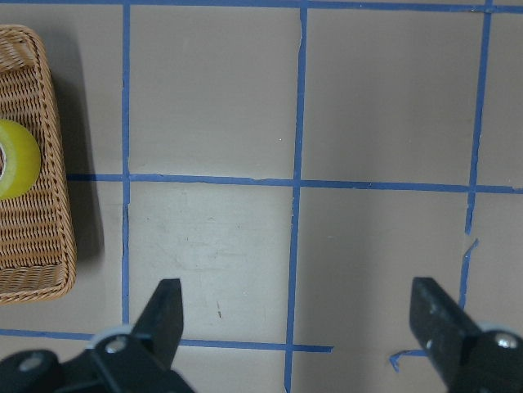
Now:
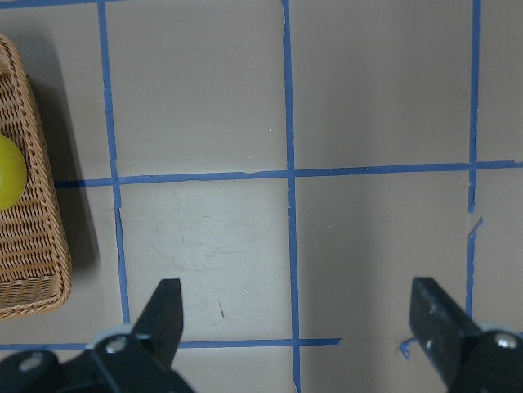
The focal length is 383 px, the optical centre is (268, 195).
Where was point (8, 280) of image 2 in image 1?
[13, 266]
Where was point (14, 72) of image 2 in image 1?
[38, 65]
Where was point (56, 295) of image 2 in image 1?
[61, 284]
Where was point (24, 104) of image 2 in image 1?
[45, 97]
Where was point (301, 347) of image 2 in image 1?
[294, 353]
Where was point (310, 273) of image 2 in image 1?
[308, 281]
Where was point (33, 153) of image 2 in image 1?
[49, 144]
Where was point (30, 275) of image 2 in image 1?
[35, 263]
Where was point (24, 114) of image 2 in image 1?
[45, 106]
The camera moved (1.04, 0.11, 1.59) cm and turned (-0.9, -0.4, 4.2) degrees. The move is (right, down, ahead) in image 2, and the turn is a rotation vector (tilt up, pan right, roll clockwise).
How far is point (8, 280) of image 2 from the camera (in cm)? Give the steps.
Match in image 1: (13, 266)
Lens distortion: small
With the camera's turn undone = (13, 266) rotated by (0.9, 0.4, -4.2) degrees = (23, 278)
Parallax in x = 23 - 8 = 15 px
Pixels from centre = 23 - 268 = -245 px
Depth = (focal length * move right - pixels from centre * move ahead) / parallax = (383 * 1.04 - (-245) * 1.59) / 15 = (398.32 - (-389.55)) / 15 = 787.87 / 15 = 52.5 cm
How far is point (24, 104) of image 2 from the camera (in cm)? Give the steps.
Match in image 1: (45, 97)
Lens distortion: small
With the camera's turn undone = (45, 97) rotated by (0.9, 0.4, -4.2) degrees = (41, 108)
Parallax in x = 41 - 24 = 17 px
Pixels from centre = 41 - 268 = -227 px
Depth = (focal length * move right - pixels from centre * move ahead) / parallax = (383 * 1.04 - (-227) * 1.59) / 17 = (398.32 - (-360.93)) / 17 = 759.25 / 17 = 44.7 cm
